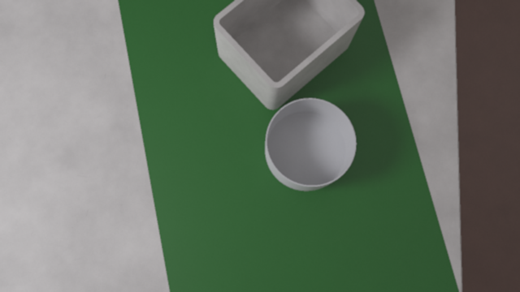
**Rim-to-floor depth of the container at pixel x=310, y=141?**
About 4.3cm.

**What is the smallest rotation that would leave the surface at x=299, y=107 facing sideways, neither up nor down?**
About 2°.

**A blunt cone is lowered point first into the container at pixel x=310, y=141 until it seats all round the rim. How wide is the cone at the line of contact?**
About 8.9cm.

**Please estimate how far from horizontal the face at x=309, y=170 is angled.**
About 0°.

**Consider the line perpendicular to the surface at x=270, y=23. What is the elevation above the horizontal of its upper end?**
About 90°.

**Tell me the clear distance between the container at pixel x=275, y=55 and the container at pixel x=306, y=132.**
About 1.2cm.

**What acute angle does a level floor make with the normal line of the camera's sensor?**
About 78°.

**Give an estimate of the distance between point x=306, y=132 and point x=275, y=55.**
About 9.6cm.

